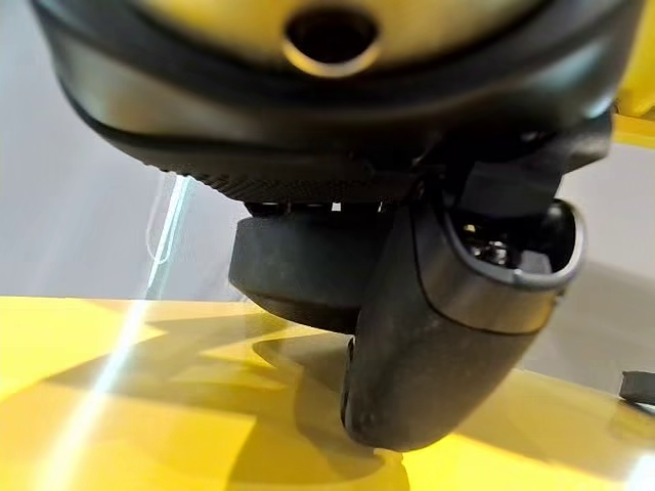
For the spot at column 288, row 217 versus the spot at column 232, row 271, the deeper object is the spot at column 232, row 271.
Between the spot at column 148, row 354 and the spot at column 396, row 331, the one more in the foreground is the spot at column 396, row 331.
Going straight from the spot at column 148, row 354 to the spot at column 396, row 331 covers 0.101 m.
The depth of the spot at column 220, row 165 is 0.061 m.
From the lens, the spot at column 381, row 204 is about 0.080 m away.
